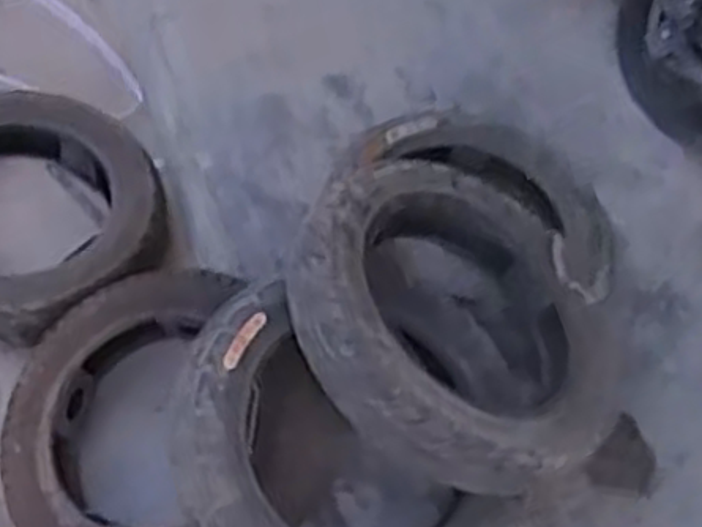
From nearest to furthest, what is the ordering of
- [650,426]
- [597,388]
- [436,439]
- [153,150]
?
1. [436,439]
2. [597,388]
3. [650,426]
4. [153,150]

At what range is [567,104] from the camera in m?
1.58

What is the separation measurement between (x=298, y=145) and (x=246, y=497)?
0.56m

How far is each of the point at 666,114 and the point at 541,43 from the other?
28.7 cm

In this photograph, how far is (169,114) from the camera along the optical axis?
5.007 ft

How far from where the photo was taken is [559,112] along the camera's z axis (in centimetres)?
156.9

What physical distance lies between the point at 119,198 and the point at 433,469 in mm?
646

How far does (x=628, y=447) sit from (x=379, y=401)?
0.37 metres

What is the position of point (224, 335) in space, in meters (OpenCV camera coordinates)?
(-0.124, 0.070, 1.059)

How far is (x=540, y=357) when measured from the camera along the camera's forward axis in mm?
1212

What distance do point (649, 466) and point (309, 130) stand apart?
23.69 inches

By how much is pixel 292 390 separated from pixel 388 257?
26.4cm

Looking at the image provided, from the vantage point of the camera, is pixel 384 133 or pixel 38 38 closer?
pixel 384 133

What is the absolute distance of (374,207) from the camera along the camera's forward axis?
110.6cm

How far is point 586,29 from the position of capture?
1679 mm

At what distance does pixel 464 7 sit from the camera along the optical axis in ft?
5.55

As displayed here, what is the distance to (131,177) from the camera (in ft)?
4.74

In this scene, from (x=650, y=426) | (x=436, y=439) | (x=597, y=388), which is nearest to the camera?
(x=436, y=439)

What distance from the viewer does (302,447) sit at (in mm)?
1114

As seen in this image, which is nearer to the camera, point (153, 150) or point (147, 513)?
point (147, 513)

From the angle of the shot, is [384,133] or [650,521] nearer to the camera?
[650,521]

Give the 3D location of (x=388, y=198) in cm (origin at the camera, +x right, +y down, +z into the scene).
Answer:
(3.9, -6.7, 112.0)

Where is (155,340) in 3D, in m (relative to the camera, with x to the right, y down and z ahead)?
(-0.232, 0.091, 1.274)
